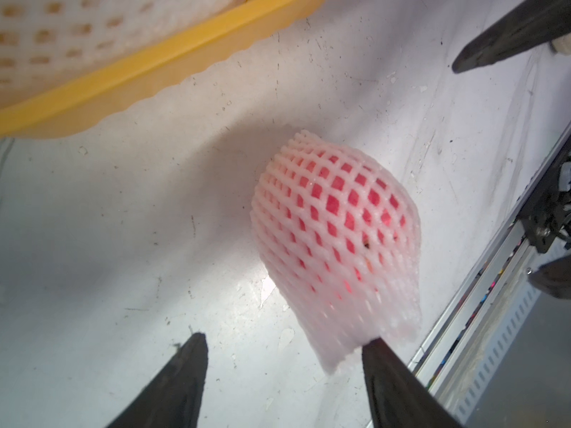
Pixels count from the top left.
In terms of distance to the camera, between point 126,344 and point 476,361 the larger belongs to point 476,361.
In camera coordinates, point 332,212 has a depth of 9.6 cm.
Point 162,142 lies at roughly 14.2 cm from the camera.
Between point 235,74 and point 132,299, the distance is 14.4 cm.
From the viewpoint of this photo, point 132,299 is 14.3 cm away.
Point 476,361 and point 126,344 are 35.6 cm apart.
